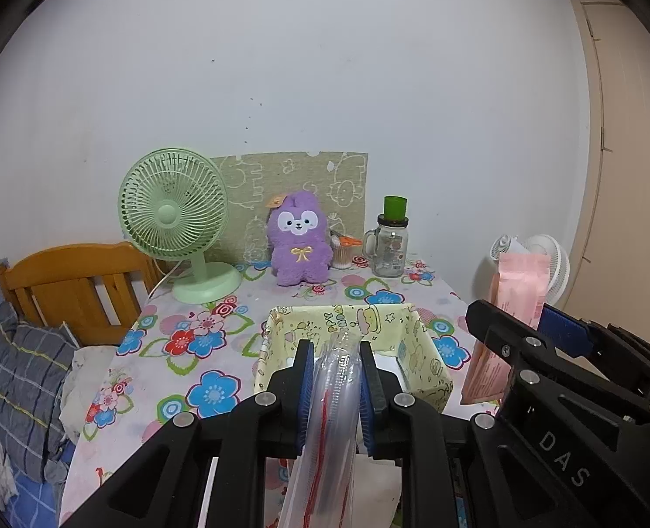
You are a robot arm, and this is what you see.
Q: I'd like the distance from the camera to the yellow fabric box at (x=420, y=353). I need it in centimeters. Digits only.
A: 29.1
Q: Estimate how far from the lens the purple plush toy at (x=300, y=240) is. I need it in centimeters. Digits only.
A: 57.1
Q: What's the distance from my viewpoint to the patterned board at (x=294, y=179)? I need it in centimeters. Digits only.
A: 62.7
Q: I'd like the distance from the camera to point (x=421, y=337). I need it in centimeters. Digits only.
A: 29.8
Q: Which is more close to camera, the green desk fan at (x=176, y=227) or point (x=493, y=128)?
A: green desk fan at (x=176, y=227)
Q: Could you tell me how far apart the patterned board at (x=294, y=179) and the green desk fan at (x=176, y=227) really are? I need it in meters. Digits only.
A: 0.317
